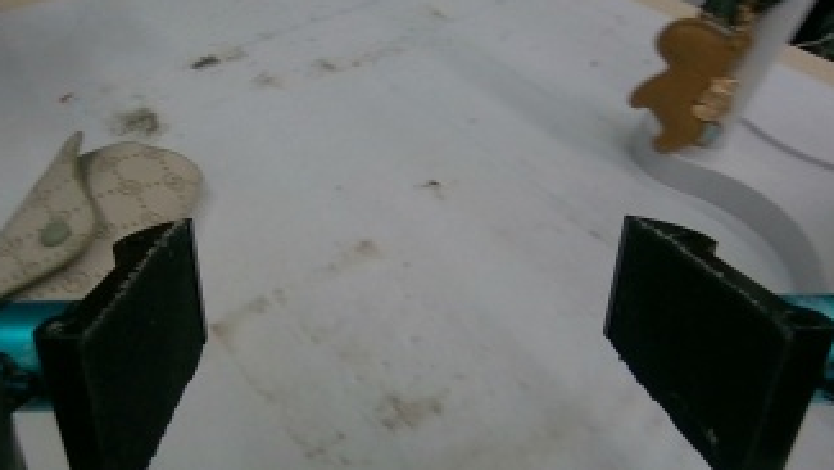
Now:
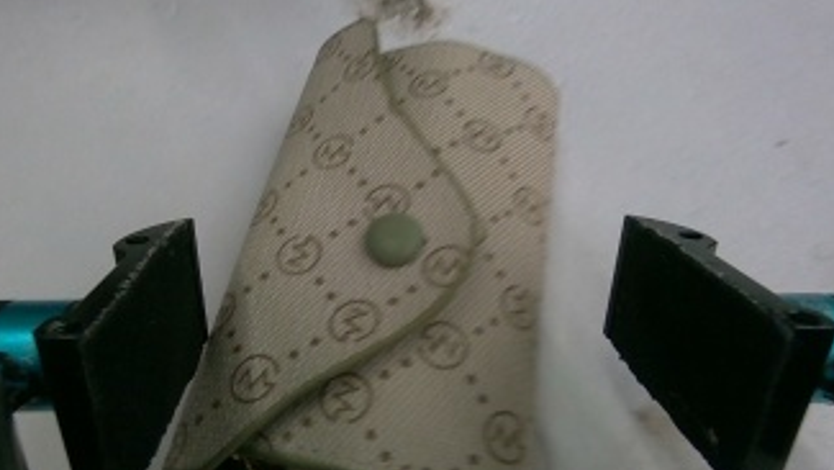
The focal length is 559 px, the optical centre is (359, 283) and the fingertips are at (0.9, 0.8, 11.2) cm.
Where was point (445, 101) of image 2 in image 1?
[113, 172]
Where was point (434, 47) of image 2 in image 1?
[124, 144]
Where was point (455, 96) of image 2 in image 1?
[119, 168]
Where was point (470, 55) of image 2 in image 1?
[138, 147]
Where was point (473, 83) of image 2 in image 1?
[132, 163]
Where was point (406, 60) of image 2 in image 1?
[103, 152]
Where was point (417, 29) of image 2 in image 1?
[146, 137]
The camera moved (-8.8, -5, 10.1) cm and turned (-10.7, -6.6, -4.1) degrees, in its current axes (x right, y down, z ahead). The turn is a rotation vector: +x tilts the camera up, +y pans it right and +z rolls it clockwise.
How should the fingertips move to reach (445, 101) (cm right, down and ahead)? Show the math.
Match in image 1: (113, 172)
Lens distortion: small
Corrected for the turn = (113, 172) rotated by (10.7, 6.6, 4.1) degrees = (187, 50)
Parallax in x = 187 − 445 = -258 px
Pixels from centre = 187 − 359 = -172 px
Depth = (focal length × move right − pixels from centre × move ahead) ÷ parallax = (559 × (-8.8) − (-172) × 10.1) ÷ (-258) = (-4919.2 − (-1737.2)) ÷ (-258) = -3182 ÷ (-258) = 12.3 cm
Right of the camera = (x − centre x) × depth ÷ focal length = (445 − 359) × 12.3 ÷ 559 = 1.9 cm
Down from the camera = (y − centre y) × depth ÷ focal length = (101 − 283) × 12.3 ÷ 559 = -4.0 cm
Offset = (right, down, depth) − fingertips = (1.9, -4.0, 12.3) − (0.9, 0.8, 11.2) = (1.0, -4.8, 1.1) cm
Is that point where the fingertips would close? no
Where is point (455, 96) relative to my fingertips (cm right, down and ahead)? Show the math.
Match in image 1: (119, 168)
Lens distortion: small
Corrected for the turn = (119, 168) rotated by (10.7, 6.6, 4.1) degrees = (193, 46)
Parallax in x = 193 − 455 = -262 px
Pixels from centre = 193 − 359 = -166 px
Depth = (focal length × move right − pixels from centre × move ahead) ÷ parallax = (559 × (-8.8) − (-166) × 10.1) ÷ (-262) = (-4919.2 − (-1676.6)) ÷ (-262) = -3242.6 ÷ (-262) = 12.4 cm
Right of the camera = (x − centre x) × depth ÷ focal length = (455 − 359) × 12.4 ÷ 559 = 2.1 cm
Down from the camera = (y − centre y) × depth ÷ focal length = (96 − 283) × 12.4 ÷ 559 = -4.1 cm
Offset = (right, down, depth) − fingertips = (2.1, -4.1, 12.4) − (0.9, 0.8, 11.2) = (1.2, -4.9, 1.2) cm
Is that point where the fingertips would close? no
